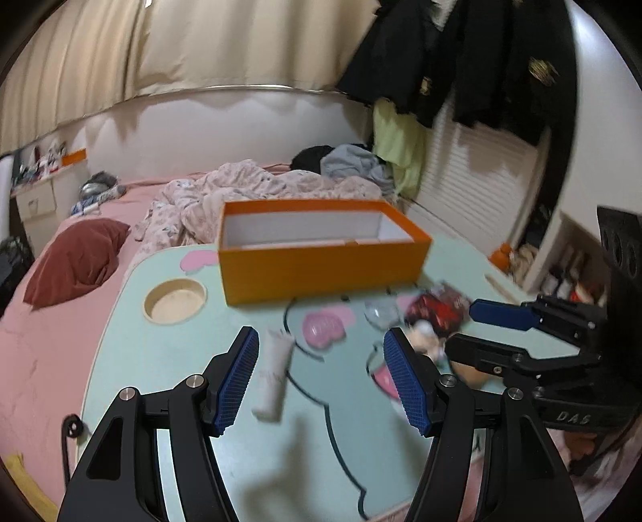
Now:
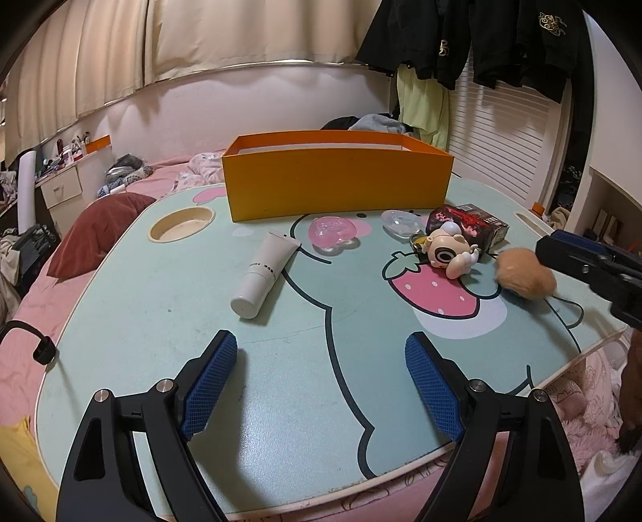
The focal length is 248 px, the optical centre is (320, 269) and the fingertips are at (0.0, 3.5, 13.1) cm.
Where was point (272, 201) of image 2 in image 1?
[265, 290]
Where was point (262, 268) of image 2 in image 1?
[272, 377]
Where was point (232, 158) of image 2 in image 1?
[230, 252]
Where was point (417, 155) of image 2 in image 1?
[397, 245]
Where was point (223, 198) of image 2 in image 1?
[212, 271]
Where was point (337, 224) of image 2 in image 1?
[327, 323]
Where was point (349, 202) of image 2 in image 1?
[334, 287]
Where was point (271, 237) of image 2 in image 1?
[271, 339]
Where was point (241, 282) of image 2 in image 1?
[258, 393]
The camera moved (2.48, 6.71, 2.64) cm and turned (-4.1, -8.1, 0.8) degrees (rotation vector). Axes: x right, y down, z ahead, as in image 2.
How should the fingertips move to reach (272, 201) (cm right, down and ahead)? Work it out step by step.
In image 1: (265, 290)
Lens distortion: small
Corrected for the turn = (265, 290) rotated by (4.1, 8.1, -0.8) degrees = (301, 272)
Shift in y = 272 − 201 = 71 px
Pixels from centre = 272 − 269 = 3 px
Depth = (focal length × move down − pixels from centre × move ahead) ÷ shift = (248 × 6.71 − 3 × 2.64) ÷ 71 = (1664.08 − 7.92) ÷ 71 = 1656.16 ÷ 71 = 23.3 cm
Right of the camera ≈ -4.7 cm
Down from the camera ≈ -6.6 cm
From the fingertips = (right, down, depth) − fingertips = (-4.7, -6.6, 23.3) − (0.0, 3.5, 13.1) = (-4.7, -10.1, 10.2) cm
Between the fingers? no
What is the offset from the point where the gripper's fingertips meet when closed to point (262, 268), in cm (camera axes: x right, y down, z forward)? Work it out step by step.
In image 1: (272, 377)
Lens distortion: too large to triangulate
Depth ≈ 14.7 cm
Right of the camera = (x − centre x) × depth ÷ focal length = (262 − 320) × 14.7 ÷ 248 = -3.4 cm
Down from the camera = (y − centre y) × depth ÷ focal length = (268 − 269) × 14.7 ÷ 248 = -0.1 cm
From the fingertips = (right, down, depth) − fingertips = (-3.4, -0.1, 14.7) − (0.0, 3.5, 13.1) = (-3.4, -3.6, 1.6) cm
Between the fingers? no
